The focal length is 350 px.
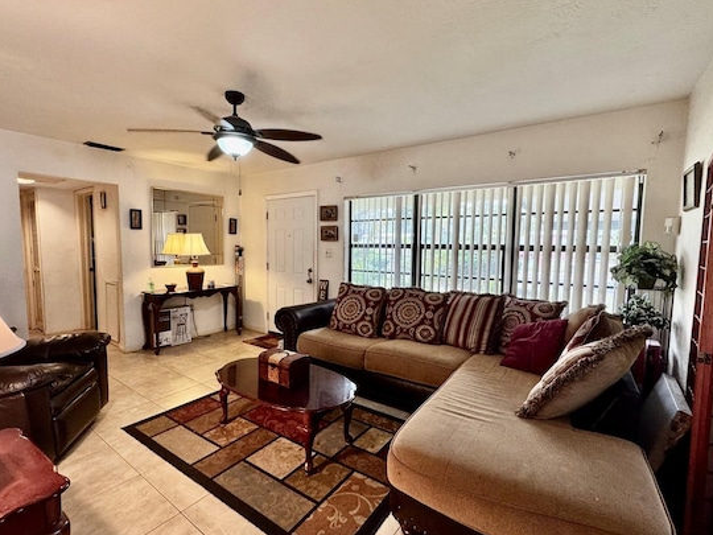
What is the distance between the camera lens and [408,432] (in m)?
1.63

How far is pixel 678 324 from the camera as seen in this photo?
8.06ft

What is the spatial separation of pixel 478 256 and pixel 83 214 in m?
5.44

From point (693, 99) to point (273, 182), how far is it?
173 inches

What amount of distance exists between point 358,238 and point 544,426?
10.2 ft

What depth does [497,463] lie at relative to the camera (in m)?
1.40

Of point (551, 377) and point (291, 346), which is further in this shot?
point (291, 346)

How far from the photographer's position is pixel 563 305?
2834 millimetres

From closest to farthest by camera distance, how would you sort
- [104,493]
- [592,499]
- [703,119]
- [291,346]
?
[592,499] → [104,493] → [703,119] → [291,346]

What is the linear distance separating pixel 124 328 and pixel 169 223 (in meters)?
1.43

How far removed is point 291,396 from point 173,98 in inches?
89.9

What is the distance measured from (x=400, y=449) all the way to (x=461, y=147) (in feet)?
9.94

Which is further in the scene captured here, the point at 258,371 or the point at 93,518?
the point at 258,371

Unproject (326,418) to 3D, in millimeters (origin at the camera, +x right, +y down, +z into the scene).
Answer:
(-240, 1179, 2716)

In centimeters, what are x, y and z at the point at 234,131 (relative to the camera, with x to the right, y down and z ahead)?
(-78, -86, 222)

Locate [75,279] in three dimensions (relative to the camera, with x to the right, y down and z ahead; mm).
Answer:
(-4216, 184, 5127)

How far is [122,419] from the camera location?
2.63 metres

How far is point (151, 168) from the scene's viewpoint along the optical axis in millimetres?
4393

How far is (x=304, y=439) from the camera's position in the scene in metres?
2.38

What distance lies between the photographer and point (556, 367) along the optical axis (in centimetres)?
178

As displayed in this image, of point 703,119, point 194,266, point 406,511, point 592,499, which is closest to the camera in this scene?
point 592,499

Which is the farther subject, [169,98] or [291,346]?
[291,346]

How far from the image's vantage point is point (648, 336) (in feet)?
5.59
